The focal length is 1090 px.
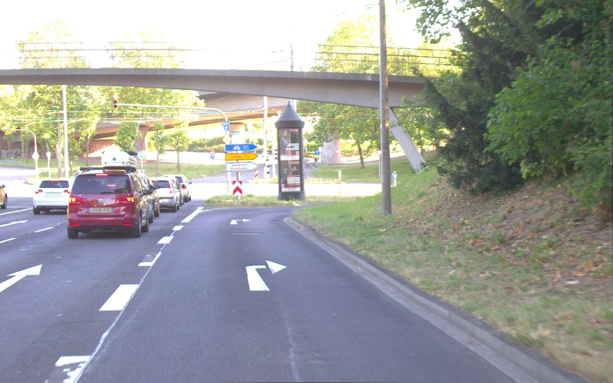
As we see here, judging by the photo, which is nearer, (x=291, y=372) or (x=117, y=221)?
(x=291, y=372)

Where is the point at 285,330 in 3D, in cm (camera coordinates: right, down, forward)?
(-18, 137, 1056)

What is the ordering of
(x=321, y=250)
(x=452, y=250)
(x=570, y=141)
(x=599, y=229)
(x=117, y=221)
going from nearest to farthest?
(x=599, y=229), (x=452, y=250), (x=570, y=141), (x=321, y=250), (x=117, y=221)

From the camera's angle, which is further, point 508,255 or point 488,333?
point 508,255

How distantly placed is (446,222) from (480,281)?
9930 millimetres

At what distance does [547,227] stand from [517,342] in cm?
921

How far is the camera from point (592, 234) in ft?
52.3

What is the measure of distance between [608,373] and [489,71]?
678 inches

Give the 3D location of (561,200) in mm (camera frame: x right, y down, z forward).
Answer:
(4378, 227, 18627)

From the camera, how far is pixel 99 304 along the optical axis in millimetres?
12757

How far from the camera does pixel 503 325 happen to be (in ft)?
31.9

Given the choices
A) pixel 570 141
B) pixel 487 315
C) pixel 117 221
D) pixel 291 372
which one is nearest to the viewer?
pixel 291 372

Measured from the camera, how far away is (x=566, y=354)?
7974 mm

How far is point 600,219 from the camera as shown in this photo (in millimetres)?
16581

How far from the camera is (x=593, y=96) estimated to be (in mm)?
19068

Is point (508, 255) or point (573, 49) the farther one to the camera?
point (573, 49)

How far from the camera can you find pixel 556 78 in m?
18.8

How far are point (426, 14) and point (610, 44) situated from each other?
11466mm

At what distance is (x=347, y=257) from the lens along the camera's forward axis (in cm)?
1961

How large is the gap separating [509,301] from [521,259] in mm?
4472

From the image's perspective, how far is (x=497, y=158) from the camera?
23952 mm

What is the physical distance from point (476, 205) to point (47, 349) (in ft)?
54.3

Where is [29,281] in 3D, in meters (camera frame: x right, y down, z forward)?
(-3.96, 1.34, 15.76)
